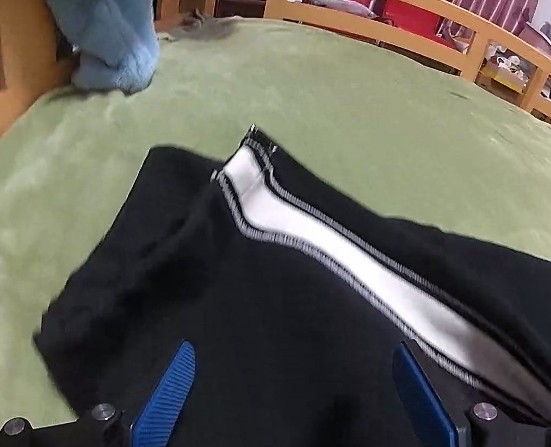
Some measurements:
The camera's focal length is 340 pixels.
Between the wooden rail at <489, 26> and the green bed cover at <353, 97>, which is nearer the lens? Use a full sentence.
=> Looking at the green bed cover at <353, 97> and the wooden rail at <489, 26>, what sits nearer the lens is the green bed cover.
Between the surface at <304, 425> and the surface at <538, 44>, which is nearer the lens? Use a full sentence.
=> Looking at the surface at <538, 44> and the surface at <304, 425>, what sits nearer the lens is the surface at <304, 425>.
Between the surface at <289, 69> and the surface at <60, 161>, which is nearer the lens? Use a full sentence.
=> Looking at the surface at <60, 161> and the surface at <289, 69>, what sits nearer the lens is the surface at <60, 161>.
